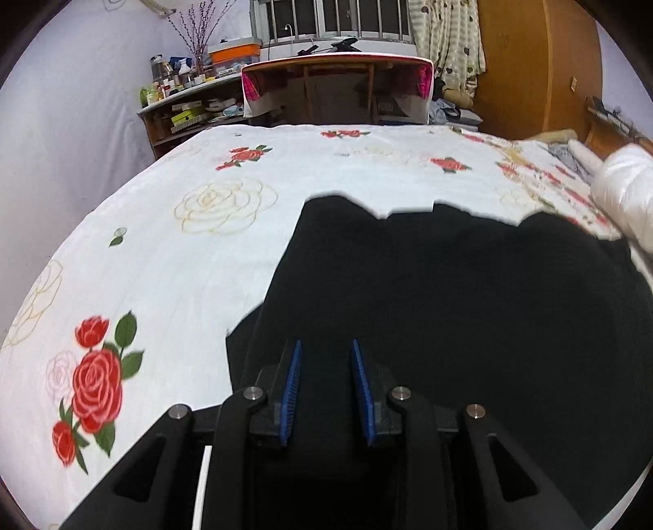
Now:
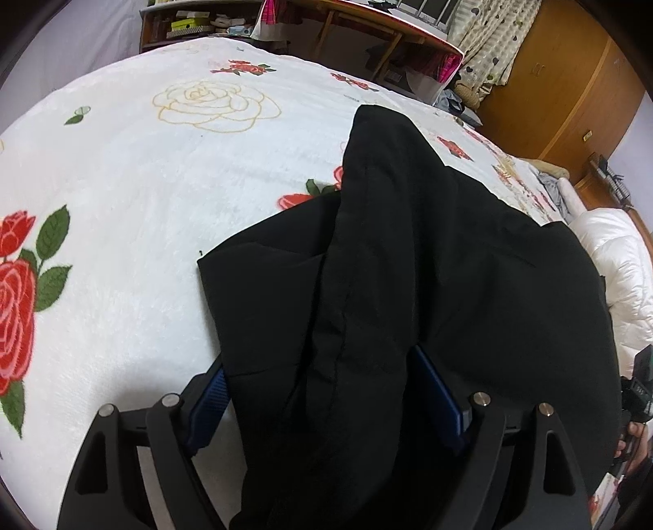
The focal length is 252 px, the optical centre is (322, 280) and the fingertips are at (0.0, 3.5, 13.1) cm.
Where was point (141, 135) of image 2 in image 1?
[172, 249]
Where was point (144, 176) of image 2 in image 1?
[181, 285]
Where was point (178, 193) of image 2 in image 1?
[208, 294]
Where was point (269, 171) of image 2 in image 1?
[270, 259]
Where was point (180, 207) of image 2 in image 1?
[210, 304]
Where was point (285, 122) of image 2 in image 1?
[281, 206]
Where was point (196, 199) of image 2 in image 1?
[220, 295]
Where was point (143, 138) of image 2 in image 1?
[174, 251]
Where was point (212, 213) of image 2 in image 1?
[232, 303]
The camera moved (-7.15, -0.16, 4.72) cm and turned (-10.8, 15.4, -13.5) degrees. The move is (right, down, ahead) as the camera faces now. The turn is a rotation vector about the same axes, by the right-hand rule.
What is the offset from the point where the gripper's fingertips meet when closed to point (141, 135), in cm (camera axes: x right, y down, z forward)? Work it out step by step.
In image 1: (172, 249)
Lens distortion: too large to triangulate
Depth: about 16.8 cm
Right of the camera: about -18.0 cm
Down from the camera: about -14.4 cm
Offset = (right, down, depth) - fingertips = (-18.0, -14.4, 16.8) - (0.0, 3.5, 13.1) = (-18.0, -17.9, 3.7) cm
If I closed now, would that point be between the fingertips? no
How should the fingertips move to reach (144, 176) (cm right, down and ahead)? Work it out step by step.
In image 1: (181, 285)
Lens distortion: too large to triangulate
Depth: about 14.8 cm
Right of the camera: about -14.0 cm
Down from the camera: about -8.2 cm
Offset = (right, down, depth) - fingertips = (-14.0, -8.2, 14.8) - (0.0, 3.5, 13.1) = (-14.0, -11.7, 1.7) cm
If I closed now, would that point be between the fingertips? no
